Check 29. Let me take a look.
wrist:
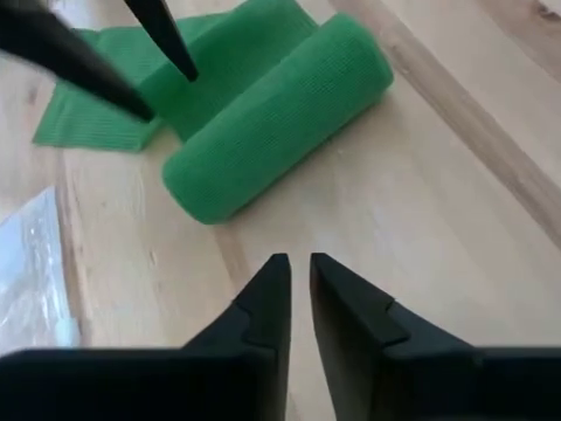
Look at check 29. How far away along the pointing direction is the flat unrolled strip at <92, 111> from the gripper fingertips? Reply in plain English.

It's 186 mm.

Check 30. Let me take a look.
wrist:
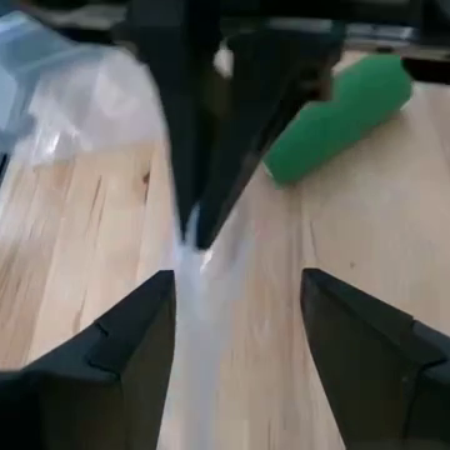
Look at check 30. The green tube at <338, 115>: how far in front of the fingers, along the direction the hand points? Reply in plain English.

Estimated 182 mm.

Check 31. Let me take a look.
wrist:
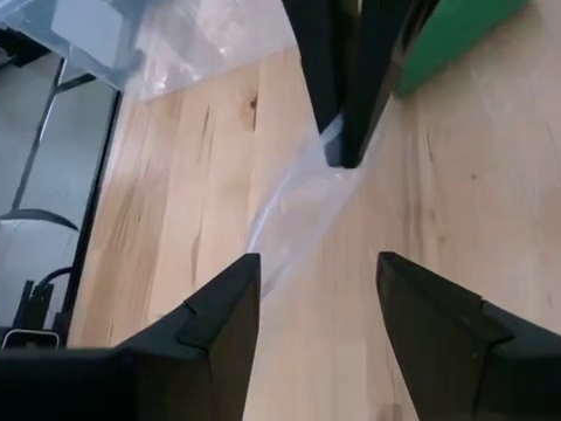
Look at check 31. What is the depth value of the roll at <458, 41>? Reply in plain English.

Maybe 234 mm.

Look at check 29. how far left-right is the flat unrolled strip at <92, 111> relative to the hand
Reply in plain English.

Around 134 mm to the left.

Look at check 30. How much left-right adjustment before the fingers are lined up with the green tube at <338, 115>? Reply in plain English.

Roughly 81 mm to the right.

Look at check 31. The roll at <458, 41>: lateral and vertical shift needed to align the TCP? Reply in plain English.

That's 98 mm to the right and 71 mm up.

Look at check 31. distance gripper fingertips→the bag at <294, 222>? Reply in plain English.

That's about 157 mm.

